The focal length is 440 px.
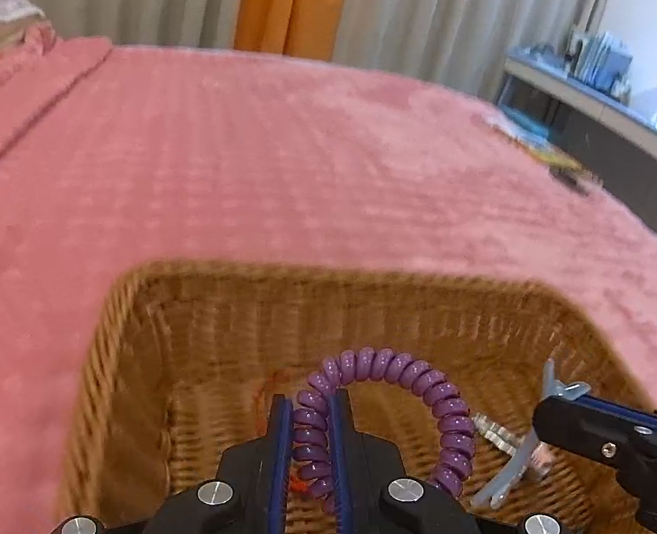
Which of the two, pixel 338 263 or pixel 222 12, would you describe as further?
pixel 222 12

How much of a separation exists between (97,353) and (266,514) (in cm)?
12.2

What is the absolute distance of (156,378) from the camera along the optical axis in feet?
0.663

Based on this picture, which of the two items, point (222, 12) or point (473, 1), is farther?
point (473, 1)

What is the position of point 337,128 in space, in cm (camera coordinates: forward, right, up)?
(65.5, 1.5, 21.2)

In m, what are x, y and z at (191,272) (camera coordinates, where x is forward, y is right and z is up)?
(0.214, -0.069, -0.002)

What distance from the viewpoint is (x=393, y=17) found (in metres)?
1.706

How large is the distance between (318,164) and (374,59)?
1517 mm

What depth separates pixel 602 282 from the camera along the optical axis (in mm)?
448

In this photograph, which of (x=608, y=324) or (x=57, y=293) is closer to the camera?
(x=57, y=293)

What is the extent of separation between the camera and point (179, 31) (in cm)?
150.6

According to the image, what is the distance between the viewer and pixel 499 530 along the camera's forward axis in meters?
0.065

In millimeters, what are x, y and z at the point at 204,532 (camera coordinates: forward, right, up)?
(61, -20, -43)

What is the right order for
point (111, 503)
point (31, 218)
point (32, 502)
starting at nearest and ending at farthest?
point (111, 503)
point (32, 502)
point (31, 218)

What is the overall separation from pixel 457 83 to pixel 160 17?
1.367m

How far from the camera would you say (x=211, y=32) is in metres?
1.553

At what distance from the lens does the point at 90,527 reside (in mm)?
56

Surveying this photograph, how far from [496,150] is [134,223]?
70.5cm

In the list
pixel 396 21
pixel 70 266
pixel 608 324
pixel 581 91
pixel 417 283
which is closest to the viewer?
pixel 417 283

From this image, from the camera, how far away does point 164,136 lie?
50.2cm

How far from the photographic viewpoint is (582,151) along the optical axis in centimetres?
185.4

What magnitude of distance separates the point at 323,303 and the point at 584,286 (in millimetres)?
339

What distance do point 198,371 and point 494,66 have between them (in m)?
2.184
